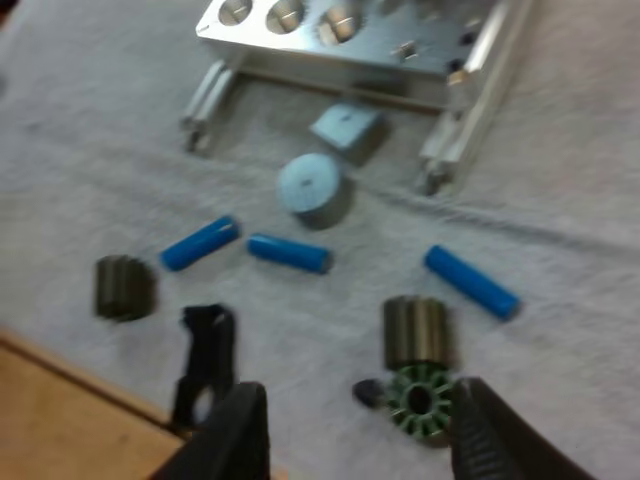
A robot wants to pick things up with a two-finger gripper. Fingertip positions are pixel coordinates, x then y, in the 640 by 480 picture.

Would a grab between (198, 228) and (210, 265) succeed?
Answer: Yes

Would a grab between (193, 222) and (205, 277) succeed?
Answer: Yes

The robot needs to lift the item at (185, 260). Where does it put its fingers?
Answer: [[180, 230], [232, 262]]

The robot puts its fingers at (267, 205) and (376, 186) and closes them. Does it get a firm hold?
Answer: Yes

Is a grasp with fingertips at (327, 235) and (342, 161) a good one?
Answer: No

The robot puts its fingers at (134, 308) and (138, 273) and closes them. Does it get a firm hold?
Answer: No

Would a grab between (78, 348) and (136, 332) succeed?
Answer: No

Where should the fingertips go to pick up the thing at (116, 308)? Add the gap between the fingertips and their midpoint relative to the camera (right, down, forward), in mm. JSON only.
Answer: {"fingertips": [[90, 309], [174, 277]], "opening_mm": 80, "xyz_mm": [-156, 35, 488]}

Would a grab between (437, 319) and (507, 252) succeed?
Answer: No

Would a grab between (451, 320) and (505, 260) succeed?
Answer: No

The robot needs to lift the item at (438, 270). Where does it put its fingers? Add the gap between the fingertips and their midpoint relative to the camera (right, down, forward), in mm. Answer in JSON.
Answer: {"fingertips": [[422, 246], [524, 327]], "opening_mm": 87, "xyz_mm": [92, 22, 392]}

